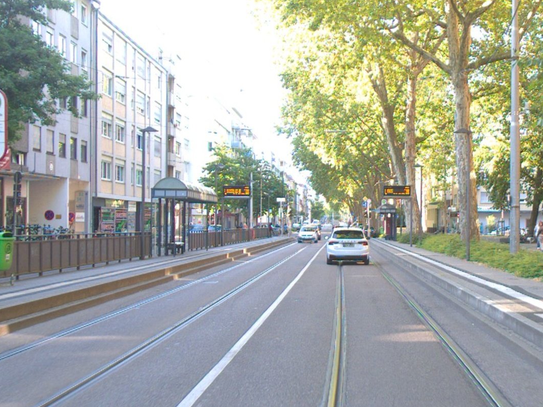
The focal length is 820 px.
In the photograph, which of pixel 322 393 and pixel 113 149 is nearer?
pixel 322 393

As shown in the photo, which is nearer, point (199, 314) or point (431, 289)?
point (199, 314)

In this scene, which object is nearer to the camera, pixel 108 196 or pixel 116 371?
pixel 116 371

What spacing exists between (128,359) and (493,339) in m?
4.68

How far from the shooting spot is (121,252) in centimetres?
2767

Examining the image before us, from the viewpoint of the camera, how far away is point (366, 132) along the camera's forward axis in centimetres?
7928

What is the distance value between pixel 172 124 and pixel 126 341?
68711 millimetres

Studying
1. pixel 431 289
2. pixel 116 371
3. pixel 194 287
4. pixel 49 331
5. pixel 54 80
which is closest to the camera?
pixel 116 371

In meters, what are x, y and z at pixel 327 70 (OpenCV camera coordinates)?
(3.99, -8.90, 58.04)

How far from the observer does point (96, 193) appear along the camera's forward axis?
5516cm

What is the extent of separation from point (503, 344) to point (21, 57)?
2292 cm

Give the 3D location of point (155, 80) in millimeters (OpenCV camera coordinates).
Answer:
(-10027, -10265, 73572)

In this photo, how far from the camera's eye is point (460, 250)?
32328 mm

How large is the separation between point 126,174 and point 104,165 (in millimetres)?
5605

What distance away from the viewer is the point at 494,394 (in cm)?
734

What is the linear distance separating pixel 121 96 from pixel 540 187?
32.8 metres

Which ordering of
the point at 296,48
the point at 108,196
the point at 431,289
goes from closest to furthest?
the point at 431,289 < the point at 296,48 < the point at 108,196

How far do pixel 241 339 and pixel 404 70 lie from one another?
46572 millimetres

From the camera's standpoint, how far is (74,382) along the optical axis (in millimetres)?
8288

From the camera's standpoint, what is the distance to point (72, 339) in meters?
11.3

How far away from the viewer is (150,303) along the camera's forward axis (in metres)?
16.5

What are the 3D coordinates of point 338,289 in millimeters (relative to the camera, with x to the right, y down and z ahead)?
(1602, 1959, 19629)

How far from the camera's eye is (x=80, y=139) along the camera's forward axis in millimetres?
52567
